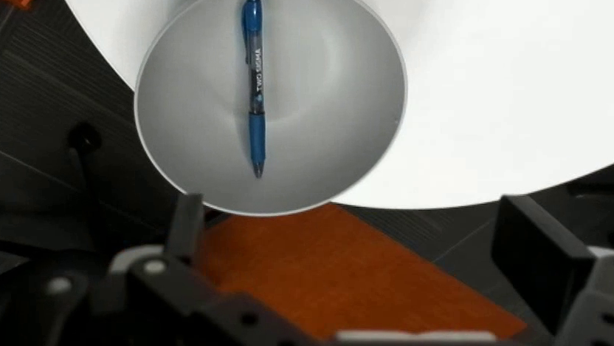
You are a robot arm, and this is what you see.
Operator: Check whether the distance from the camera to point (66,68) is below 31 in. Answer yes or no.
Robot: No
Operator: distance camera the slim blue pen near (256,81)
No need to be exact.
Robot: Around 15 in
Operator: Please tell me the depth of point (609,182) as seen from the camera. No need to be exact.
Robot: Around 64 in
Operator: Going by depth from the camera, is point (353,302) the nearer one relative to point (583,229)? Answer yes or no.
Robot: Yes
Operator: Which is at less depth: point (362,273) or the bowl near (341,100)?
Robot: The bowl near (341,100)
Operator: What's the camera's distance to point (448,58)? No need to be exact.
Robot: Around 17 in
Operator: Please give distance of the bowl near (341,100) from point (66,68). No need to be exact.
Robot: Around 34 in
